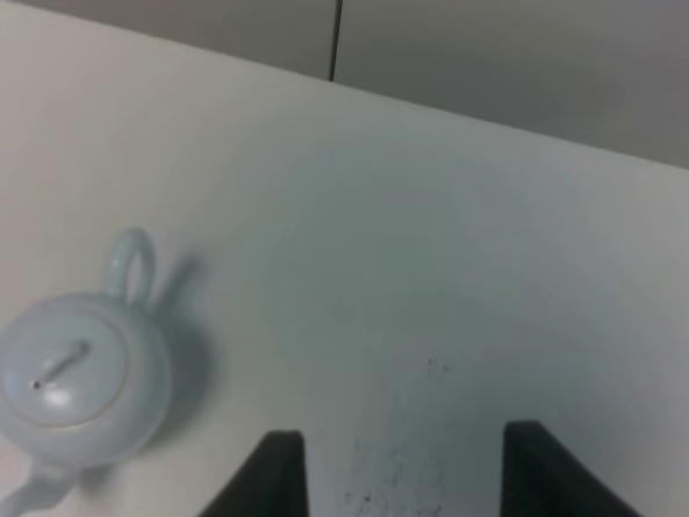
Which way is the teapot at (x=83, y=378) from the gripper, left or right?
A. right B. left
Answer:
B.
